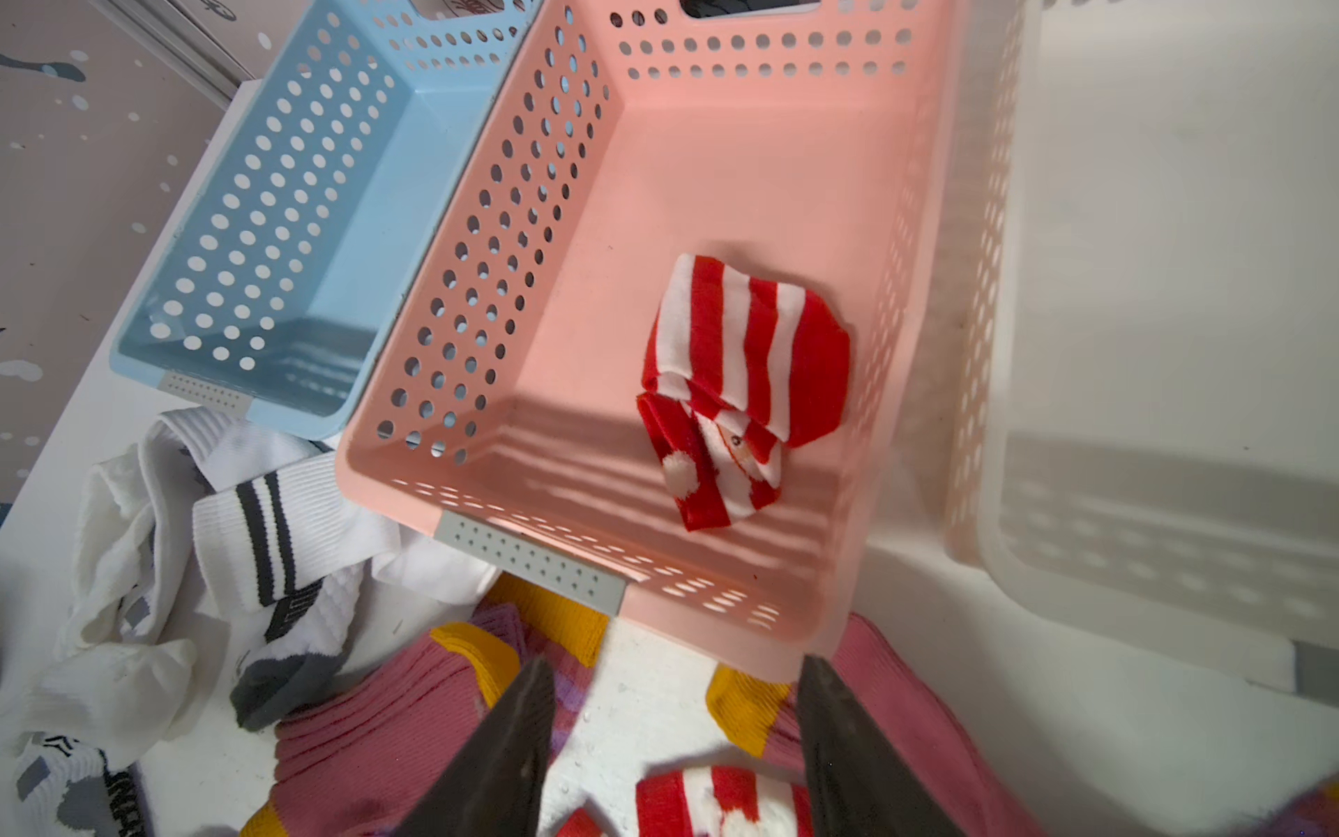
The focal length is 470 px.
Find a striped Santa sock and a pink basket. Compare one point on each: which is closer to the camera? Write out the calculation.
Striped Santa sock: at (746, 373), depth ≈ 20.4 cm
Pink basket: at (750, 137), depth ≈ 29.1 cm
Compare the depths: 20.4 < 29.1
Closer to the camera: striped Santa sock
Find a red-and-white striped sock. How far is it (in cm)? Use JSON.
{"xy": [704, 800], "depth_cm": 19.4}
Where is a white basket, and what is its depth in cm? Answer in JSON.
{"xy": [1146, 472], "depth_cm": 18.9}
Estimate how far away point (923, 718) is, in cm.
15.2
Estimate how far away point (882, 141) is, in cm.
26.5
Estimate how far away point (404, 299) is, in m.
0.215
